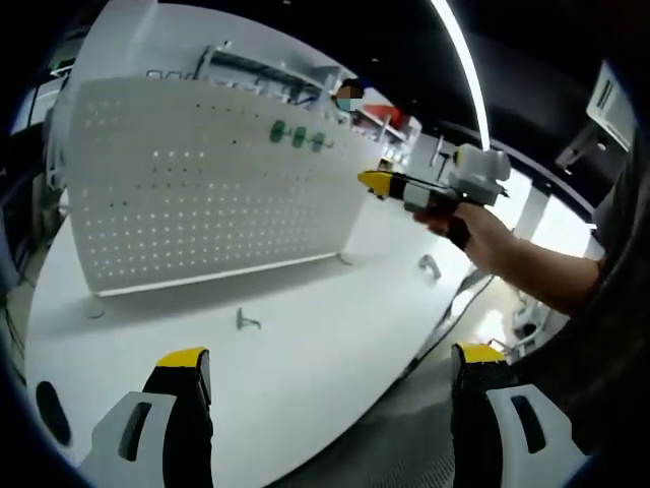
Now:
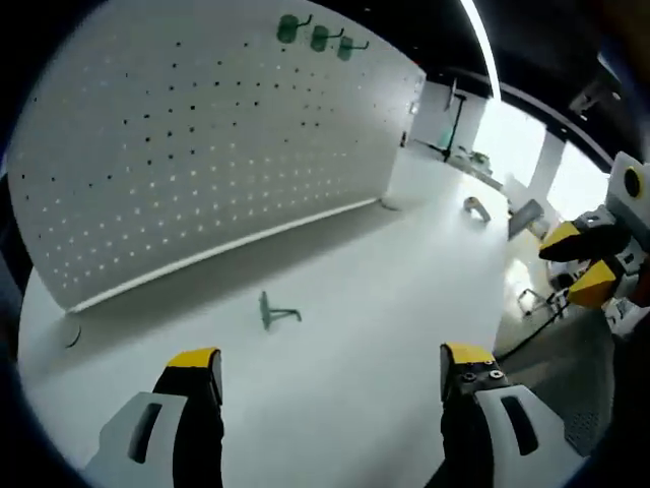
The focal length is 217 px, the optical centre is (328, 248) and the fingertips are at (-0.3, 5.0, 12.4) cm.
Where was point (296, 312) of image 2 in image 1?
[258, 323]
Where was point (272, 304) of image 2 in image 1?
[244, 316]
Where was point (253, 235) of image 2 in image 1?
[238, 270]
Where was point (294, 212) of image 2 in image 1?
[270, 256]
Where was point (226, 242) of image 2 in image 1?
[219, 271]
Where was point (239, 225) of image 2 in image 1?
[229, 261]
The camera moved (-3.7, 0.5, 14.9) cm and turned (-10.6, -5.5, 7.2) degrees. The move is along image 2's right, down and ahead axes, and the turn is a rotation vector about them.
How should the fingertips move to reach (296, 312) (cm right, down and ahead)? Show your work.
Same point in image 1: (258, 323)
Lens distortion: too large to triangulate
Depth ≈ 23.8 cm
Right of the camera ≈ -3.7 cm
Down from the camera ≈ 7.3 cm
From the fingertips = (right, down, depth) - fingertips = (-3.7, 7.3, 23.8) - (-0.3, 5.0, 12.4) = (-3.4, 2.3, 11.4) cm
Would closing now pinch that exact spot? no
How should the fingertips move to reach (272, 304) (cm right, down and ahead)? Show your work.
Same point in image 1: (244, 316)
Lens distortion: too large to triangulate
Depth ≈ 24.2 cm
Right of the camera ≈ -6.5 cm
Down from the camera ≈ 6.5 cm
From the fingertips = (right, down, depth) - fingertips = (-6.5, 6.5, 24.2) - (-0.3, 5.0, 12.4) = (-6.2, 1.5, 11.8) cm
Would closing now pinch that exact spot? no
